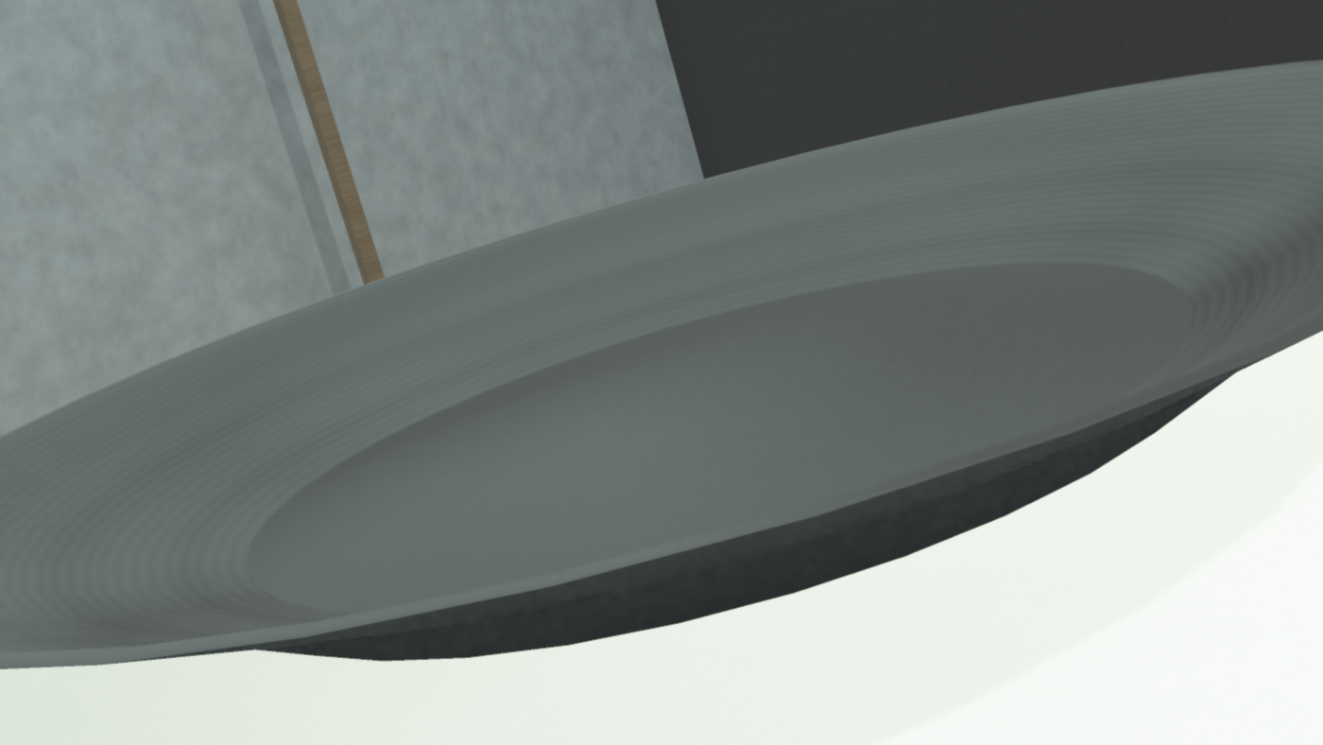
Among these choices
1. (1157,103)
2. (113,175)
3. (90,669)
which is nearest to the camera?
(90,669)

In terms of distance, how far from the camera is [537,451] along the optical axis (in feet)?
0.780

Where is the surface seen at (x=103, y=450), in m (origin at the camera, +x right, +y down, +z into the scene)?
(-0.084, 0.012, 0.263)

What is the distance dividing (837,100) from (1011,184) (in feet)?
13.159

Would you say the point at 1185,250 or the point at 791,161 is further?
the point at 791,161

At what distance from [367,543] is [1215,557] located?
107 millimetres

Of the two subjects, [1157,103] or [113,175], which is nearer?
[1157,103]

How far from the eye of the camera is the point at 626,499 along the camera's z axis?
203 mm

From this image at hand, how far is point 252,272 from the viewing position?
11.430 feet

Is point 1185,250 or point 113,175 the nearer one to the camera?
point 1185,250

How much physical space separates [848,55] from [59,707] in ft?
13.406

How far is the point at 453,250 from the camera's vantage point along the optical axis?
3.891 metres

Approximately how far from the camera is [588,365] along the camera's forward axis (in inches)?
11.21

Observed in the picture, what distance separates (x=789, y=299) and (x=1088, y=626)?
5.97 inches

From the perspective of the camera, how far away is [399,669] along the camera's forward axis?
18.1cm

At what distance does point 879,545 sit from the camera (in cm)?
16.3

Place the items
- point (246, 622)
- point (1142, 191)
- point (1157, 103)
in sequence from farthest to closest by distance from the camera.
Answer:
point (1157, 103) > point (1142, 191) > point (246, 622)

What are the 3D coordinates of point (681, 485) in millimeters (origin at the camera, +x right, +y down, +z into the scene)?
(2, 13, 203)

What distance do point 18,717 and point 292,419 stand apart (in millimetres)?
86

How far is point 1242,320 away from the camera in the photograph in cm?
19.3

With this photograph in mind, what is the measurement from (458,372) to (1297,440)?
155mm

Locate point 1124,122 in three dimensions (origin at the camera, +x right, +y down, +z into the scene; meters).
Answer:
(0.076, -0.041, 0.287)

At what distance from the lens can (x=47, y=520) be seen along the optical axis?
234mm
